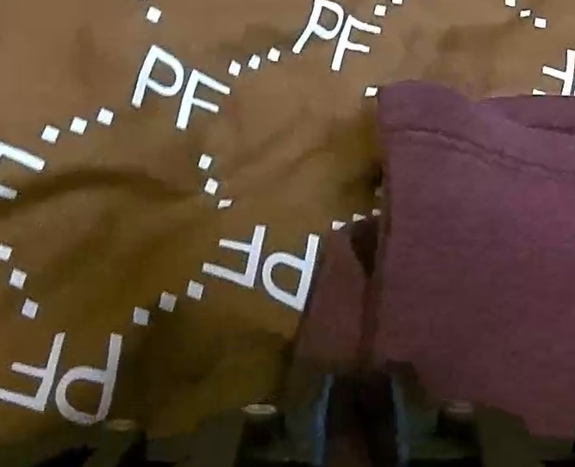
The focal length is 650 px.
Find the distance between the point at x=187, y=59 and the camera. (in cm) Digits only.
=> 21
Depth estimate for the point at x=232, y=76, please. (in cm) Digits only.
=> 22
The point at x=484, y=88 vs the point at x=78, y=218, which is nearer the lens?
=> point at x=78, y=218
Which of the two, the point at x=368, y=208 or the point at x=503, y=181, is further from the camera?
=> point at x=368, y=208
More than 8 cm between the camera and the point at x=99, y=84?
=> yes
